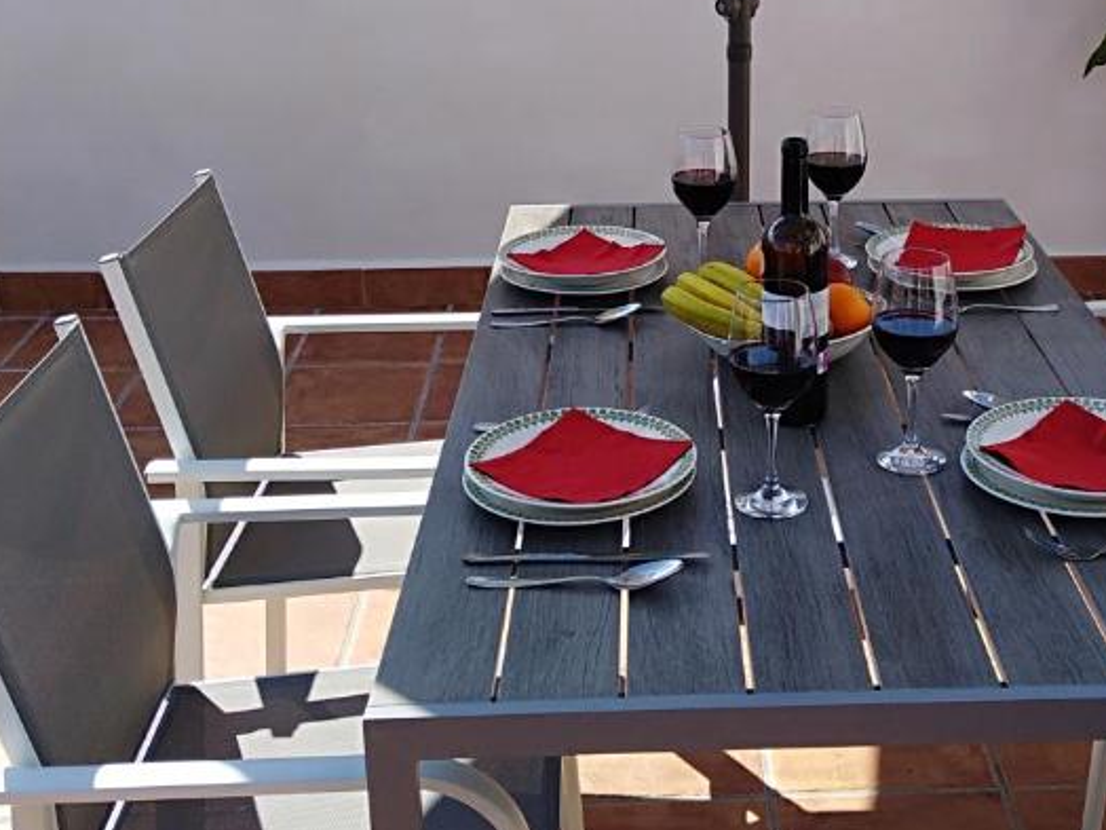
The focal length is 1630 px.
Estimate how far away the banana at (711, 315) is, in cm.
196.7
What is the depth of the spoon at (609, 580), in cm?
147.9
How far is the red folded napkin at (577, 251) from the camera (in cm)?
232.6
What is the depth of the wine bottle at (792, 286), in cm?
187.9
